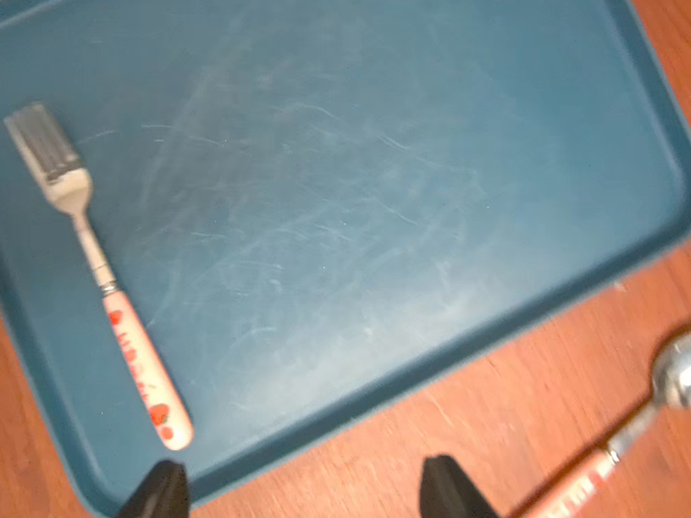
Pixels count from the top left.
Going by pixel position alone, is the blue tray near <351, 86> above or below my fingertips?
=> Above
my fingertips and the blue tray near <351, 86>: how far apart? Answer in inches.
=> Approx. 8.1 in
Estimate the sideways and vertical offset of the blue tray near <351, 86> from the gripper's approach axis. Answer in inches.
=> 1.0 in right, then 1.0 in up
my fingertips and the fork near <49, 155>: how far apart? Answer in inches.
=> Approx. 8.6 in
